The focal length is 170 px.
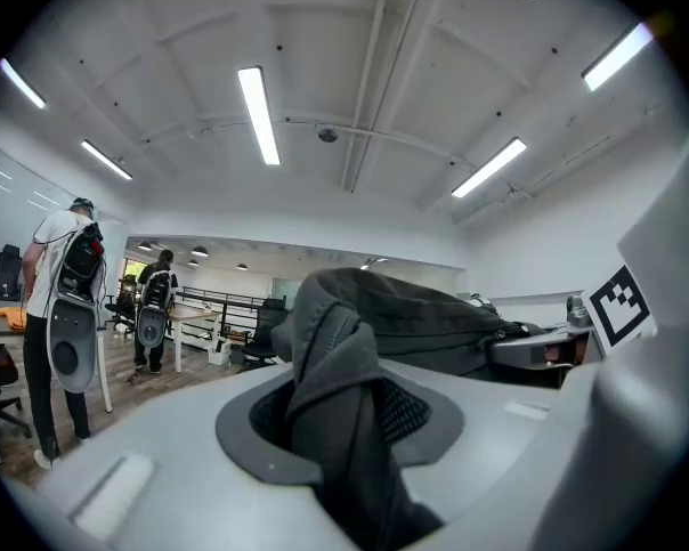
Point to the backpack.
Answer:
[434, 319]

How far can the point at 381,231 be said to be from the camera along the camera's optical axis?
10.722 ft

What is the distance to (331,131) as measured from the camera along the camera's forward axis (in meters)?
1.447

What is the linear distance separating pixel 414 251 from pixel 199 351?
4.450 m

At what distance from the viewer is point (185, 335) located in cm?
239.5

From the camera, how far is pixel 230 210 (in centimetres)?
286.6

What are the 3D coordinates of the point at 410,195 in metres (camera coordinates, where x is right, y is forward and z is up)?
(1.390, 3.339, 1.688)

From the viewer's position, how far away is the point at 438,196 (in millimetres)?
2903

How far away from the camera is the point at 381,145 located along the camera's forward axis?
215.1 centimetres

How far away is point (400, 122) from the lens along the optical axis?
1850 millimetres

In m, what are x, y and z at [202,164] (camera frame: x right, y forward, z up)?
(-3.024, 2.658, 2.398)

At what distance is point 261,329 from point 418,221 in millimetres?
3605

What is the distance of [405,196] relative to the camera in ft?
11.173

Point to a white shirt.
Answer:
[48, 262]

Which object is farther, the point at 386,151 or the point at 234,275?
the point at 234,275

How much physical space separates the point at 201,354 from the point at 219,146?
3.736 m

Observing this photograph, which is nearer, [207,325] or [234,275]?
[207,325]

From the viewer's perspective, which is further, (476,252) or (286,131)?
(476,252)

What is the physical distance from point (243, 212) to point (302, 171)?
1.400 m
